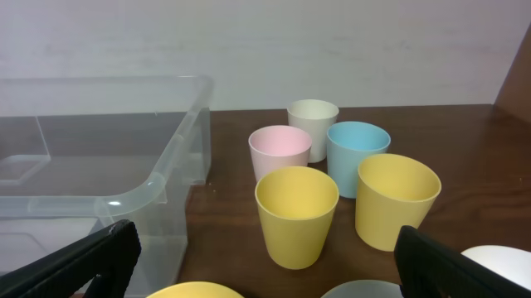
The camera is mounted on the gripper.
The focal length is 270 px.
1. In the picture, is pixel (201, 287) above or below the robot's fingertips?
Below
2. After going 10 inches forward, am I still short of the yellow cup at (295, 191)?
No
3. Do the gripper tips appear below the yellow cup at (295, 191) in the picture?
Yes
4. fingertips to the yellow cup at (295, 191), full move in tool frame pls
Right 3.3 centimetres, down 8.8 centimetres, forward 16.7 centimetres
